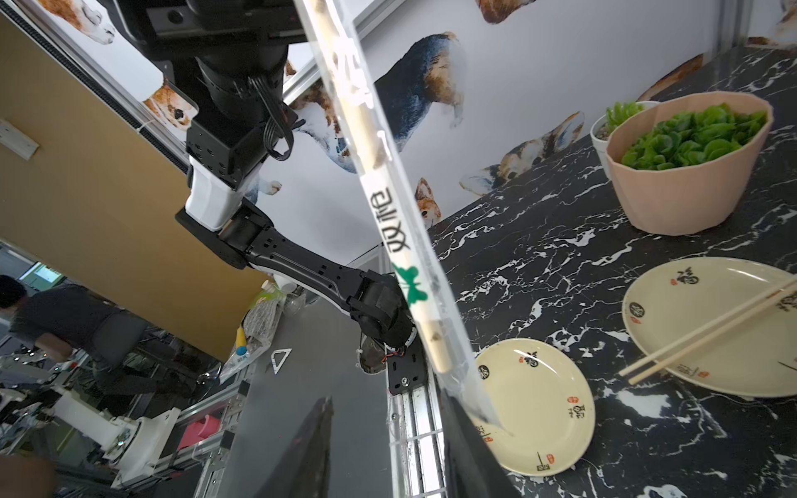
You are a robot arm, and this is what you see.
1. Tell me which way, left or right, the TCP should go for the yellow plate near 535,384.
right
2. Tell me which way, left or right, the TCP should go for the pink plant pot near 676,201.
right
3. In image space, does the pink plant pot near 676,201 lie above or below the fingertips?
above
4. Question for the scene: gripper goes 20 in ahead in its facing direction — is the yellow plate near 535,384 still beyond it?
no
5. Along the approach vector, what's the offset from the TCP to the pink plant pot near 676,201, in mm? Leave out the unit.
258
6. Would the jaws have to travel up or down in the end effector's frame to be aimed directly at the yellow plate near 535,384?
down
